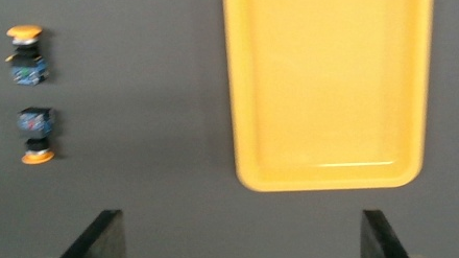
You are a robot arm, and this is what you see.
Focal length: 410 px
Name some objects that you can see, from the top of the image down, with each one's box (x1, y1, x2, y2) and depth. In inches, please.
small toy figure: [6, 25, 48, 86]; 22.1 in
small toy figure: [18, 108, 54, 165]; 23.0 in

